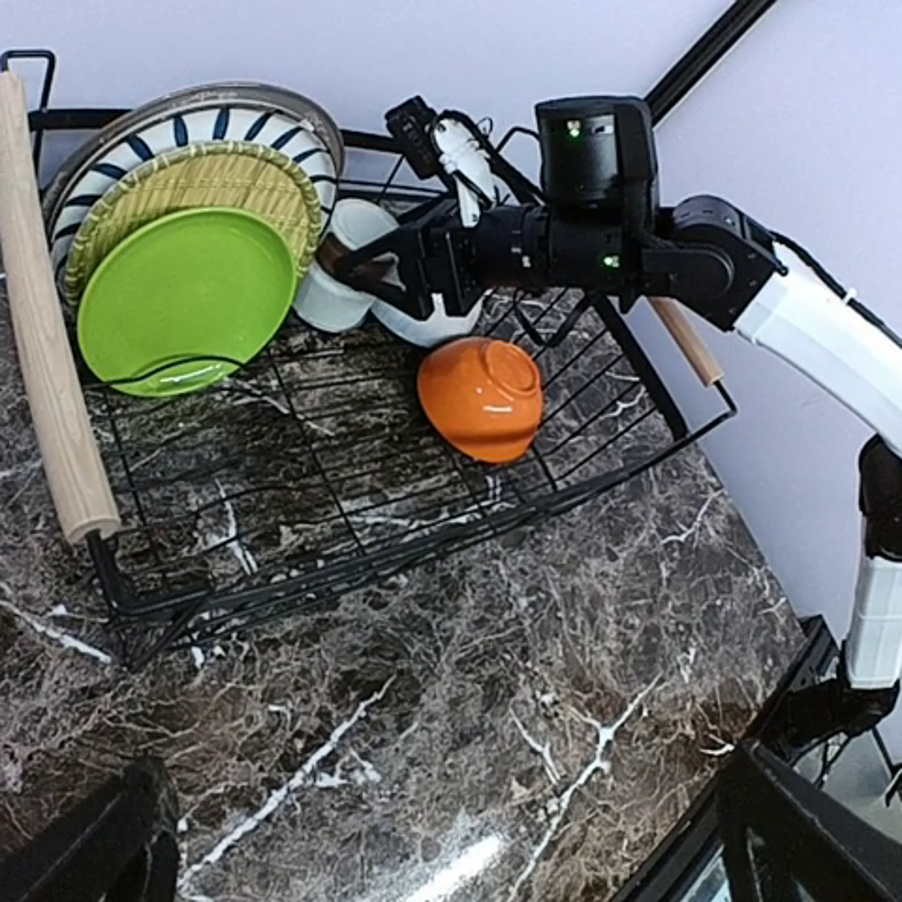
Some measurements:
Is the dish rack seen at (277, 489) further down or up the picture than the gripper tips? up
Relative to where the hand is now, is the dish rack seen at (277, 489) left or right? left
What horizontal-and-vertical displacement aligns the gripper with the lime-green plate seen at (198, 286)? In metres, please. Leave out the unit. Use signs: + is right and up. [-0.156, 0.028]
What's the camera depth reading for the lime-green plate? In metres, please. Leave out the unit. 0.384
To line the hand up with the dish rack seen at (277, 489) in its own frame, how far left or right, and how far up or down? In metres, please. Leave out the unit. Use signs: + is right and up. [-0.115, -0.116]
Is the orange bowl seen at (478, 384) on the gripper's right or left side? right
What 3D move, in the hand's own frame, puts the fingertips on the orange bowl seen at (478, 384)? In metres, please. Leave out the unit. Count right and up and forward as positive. [0.029, -0.068, 0.418]
